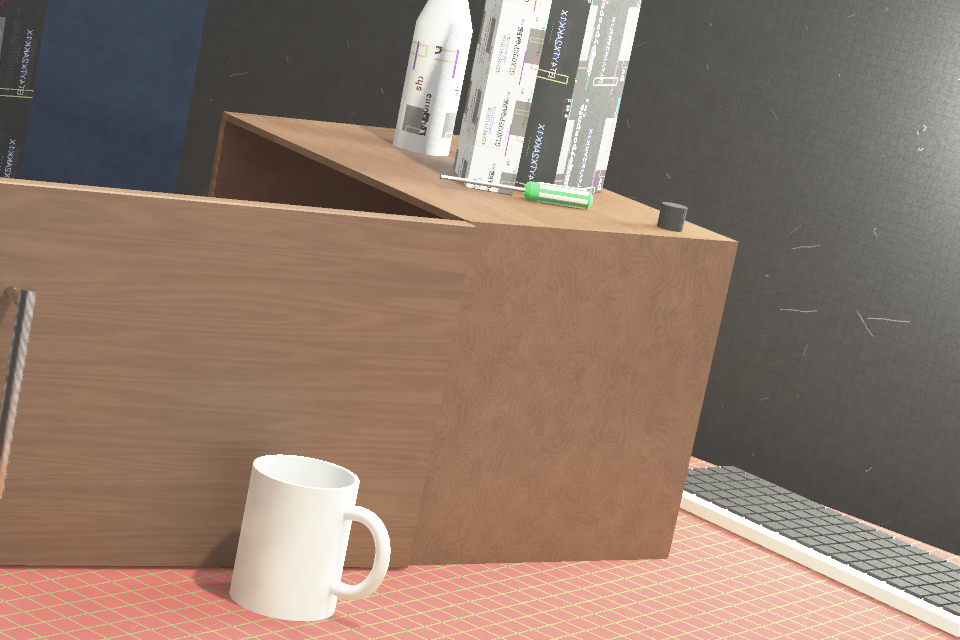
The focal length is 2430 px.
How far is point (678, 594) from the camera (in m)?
1.839
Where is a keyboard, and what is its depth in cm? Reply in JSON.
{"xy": [828, 543], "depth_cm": 199.8}
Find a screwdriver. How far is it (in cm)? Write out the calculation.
Position in the image: (541, 192)
Edge pixels: (440, 176), (592, 200)
Size in the image = sqrt((592 - 440)^2 + (200 - 176)^2) = 154 px
Actual size: about 12.0 cm
Distance = focal length * actual size / size in the image = 2430 * 12.0 / 154 = 189.4 cm
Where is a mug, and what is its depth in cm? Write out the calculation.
Position in the image: (301, 539)
Edge pixels: (301, 620), (330, 463)
Size in the image = sqrt((330 - 301)^2 + (620 - 463)^2) = 160 px
Actual size: about 11.3 cm
Distance = focal length * actual size / size in the image = 2430 * 11.3 / 160 = 171.6 cm
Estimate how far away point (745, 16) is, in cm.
230.3
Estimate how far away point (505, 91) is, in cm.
185.8
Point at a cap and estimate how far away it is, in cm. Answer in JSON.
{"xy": [672, 217], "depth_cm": 186.0}
